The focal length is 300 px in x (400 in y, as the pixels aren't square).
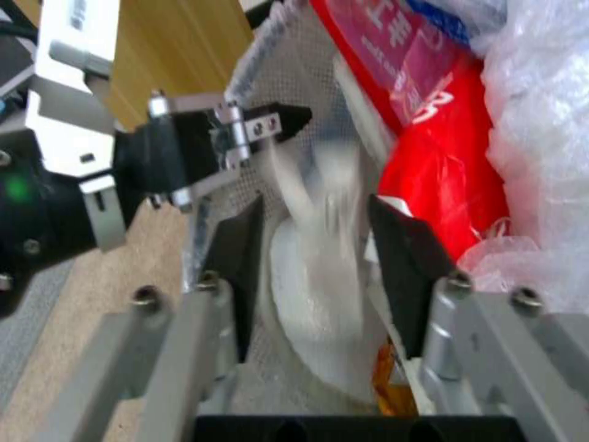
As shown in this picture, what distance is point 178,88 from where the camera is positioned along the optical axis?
46.9 cm

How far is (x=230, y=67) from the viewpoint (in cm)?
60.6

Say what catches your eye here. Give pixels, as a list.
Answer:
- blurred white scrap (334, 245)
